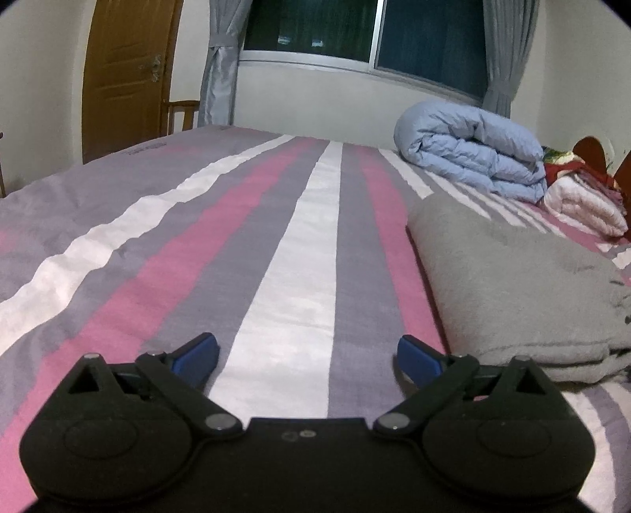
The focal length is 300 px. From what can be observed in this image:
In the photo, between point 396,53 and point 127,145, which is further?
point 127,145

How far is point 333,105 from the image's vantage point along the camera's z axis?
1.532 metres

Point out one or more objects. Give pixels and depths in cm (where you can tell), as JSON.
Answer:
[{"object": "striped bed", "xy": [237, 245], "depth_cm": 25.5}, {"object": "chair", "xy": [189, 119], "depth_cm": 152.5}, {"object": "brown door", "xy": [126, 71], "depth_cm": 133.7}, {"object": "grey fleece pants", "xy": [513, 284]}, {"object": "rolled light-blue duvet", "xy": [469, 150], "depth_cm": 77.2}, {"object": "wooden headboard", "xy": [592, 150]}]

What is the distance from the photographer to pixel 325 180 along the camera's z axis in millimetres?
496

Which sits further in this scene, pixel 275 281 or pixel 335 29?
pixel 335 29

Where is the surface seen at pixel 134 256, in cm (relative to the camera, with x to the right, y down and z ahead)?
(-14.7, -0.9, 21.6)

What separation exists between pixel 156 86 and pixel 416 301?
1971 mm

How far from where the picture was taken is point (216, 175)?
0.463 metres

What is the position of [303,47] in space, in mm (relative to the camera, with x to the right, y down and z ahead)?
(-29, -1315, 1395)

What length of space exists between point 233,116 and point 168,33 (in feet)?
2.524

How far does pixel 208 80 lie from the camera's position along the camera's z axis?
1.349 meters

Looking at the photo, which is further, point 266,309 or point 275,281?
point 275,281

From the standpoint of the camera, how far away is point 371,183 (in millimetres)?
528

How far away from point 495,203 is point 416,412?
2.392ft

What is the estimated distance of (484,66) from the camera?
1.330m

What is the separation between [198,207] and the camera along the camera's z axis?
32.6 centimetres

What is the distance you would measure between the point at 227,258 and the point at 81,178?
0.411m

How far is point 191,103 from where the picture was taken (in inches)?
57.38
